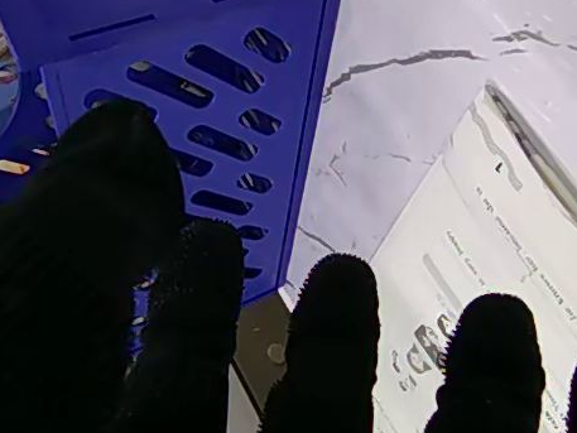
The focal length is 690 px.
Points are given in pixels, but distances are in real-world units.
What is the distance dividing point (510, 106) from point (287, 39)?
0.106 metres

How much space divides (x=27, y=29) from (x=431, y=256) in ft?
0.573

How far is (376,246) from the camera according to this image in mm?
329

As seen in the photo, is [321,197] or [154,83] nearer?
[154,83]

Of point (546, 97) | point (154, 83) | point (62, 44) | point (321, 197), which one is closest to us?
point (546, 97)

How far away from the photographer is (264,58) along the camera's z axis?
11.26 inches

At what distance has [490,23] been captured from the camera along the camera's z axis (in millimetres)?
206

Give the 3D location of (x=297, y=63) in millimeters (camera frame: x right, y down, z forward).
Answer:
(4, -66, 296)

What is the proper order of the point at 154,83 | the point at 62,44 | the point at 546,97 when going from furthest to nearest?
the point at 154,83
the point at 62,44
the point at 546,97

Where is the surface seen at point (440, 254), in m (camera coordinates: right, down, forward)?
(0.060, 0.015, 0.275)

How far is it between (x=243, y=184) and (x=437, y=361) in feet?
0.422

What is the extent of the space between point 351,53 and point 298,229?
14.9 cm

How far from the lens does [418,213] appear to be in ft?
0.911

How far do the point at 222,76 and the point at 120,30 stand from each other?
5.4cm

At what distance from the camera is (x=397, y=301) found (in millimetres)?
326

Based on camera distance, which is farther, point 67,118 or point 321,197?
point 321,197

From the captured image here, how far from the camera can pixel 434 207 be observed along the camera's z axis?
26.3 cm

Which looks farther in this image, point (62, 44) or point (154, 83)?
point (154, 83)

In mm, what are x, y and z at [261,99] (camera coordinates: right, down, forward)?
(-12, -52, 306)

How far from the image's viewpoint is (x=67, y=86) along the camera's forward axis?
0.247 m

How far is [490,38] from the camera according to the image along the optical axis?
20.9 centimetres

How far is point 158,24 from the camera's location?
245 mm

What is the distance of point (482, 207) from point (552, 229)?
31mm
